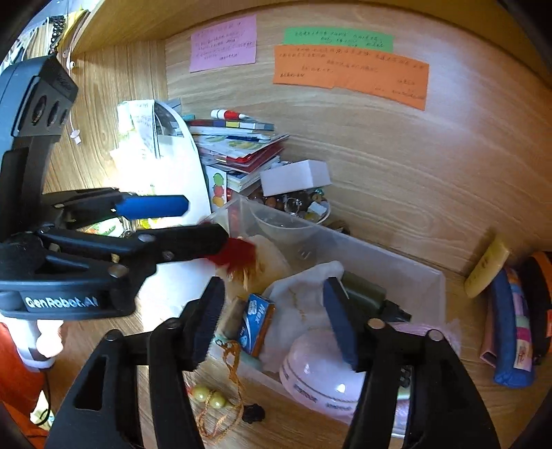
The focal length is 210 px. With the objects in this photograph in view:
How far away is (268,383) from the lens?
103 mm

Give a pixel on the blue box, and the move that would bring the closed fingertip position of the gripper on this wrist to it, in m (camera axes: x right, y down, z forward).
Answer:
(257, 323), offset (-0.012, 0.035, 0.023)

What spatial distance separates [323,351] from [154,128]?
232 mm

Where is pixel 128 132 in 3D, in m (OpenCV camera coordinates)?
(-0.213, -0.145, 0.238)

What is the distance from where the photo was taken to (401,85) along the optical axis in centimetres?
17.5

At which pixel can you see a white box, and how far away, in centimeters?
(295, 176), 24.8 centimeters

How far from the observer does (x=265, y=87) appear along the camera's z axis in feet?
0.871

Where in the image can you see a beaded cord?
[221, 397]

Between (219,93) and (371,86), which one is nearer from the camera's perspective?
(371,86)

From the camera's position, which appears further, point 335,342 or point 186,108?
point 186,108

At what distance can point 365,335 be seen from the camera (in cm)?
7.0

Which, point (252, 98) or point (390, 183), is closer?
point (390, 183)

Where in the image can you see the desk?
[304, 428]

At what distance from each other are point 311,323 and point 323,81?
276 millimetres

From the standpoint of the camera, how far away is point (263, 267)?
19.2 cm

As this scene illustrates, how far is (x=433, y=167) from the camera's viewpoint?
0.684 feet

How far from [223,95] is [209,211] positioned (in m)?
0.205

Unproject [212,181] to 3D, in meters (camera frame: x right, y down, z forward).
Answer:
(-0.079, -0.064, 0.269)

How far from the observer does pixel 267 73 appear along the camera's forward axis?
250 millimetres

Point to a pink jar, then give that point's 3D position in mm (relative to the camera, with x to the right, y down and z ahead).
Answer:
(321, 373), at (25, 72, 88)

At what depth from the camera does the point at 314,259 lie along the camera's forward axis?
256 millimetres

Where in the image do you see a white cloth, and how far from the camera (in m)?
[304, 301], 0.163 m

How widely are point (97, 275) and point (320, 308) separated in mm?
149
